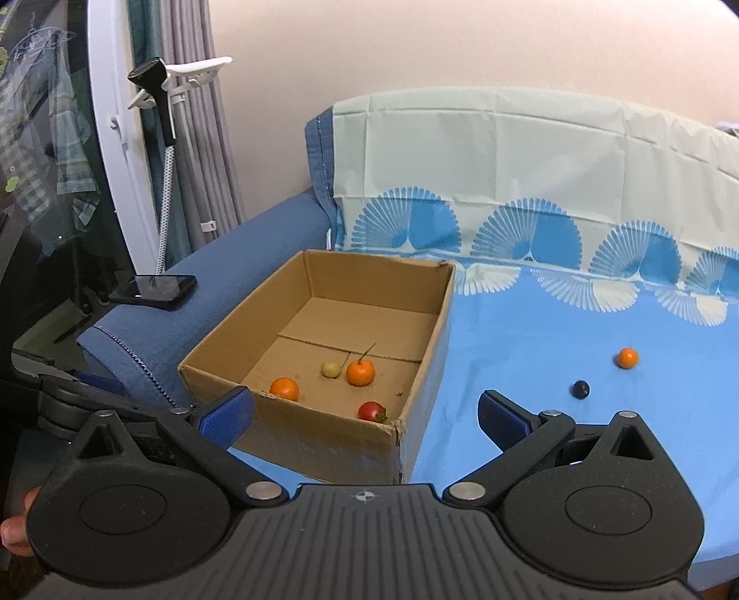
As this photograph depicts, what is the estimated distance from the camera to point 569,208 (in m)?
0.66

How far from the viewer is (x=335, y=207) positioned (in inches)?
33.90

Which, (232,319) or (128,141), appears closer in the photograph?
(232,319)

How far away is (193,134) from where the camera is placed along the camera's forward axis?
88.6 cm

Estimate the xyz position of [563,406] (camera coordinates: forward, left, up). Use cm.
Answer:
(42.3, -28.0, -13.8)

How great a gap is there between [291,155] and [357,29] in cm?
46.5

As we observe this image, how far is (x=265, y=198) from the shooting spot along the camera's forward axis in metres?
1.15

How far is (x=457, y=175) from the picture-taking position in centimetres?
72.3

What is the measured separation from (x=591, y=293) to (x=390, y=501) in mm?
754

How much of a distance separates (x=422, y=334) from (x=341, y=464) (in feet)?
0.90

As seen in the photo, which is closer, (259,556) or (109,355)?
(259,556)

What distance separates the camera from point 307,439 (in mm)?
338

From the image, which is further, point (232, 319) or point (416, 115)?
point (416, 115)

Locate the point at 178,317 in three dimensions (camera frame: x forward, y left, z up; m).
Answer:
(0.444, 0.270, -0.011)

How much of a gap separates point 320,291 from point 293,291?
0.215ft

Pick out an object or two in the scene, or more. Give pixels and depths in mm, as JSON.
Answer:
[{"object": "open cardboard box", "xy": [324, 438], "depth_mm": 327}, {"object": "dark round fruit", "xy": [580, 387], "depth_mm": 424}, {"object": "patterned cloth", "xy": [532, 184], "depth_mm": 671}, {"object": "black phone", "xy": [154, 288], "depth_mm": 463}]

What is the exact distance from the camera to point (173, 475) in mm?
56

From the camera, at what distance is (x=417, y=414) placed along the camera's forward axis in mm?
344
